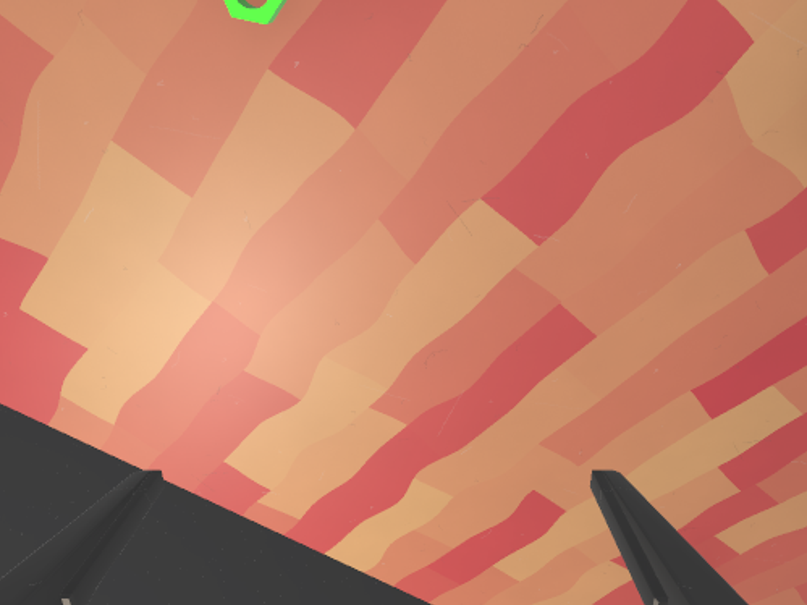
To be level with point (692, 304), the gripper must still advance 13.5 centimetres.
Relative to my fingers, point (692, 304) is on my right.
